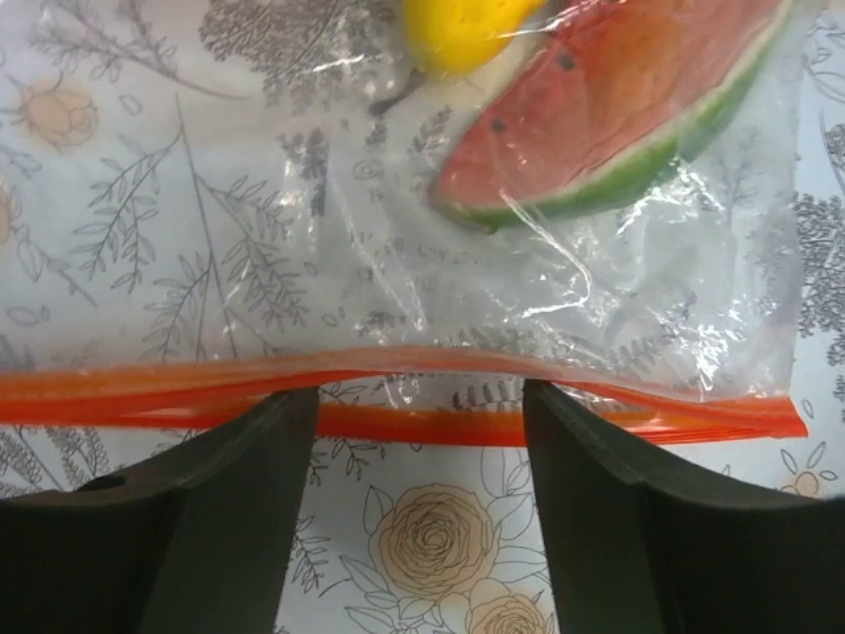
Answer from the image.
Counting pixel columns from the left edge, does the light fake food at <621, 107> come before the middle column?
No.
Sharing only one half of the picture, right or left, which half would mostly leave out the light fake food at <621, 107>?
Left.
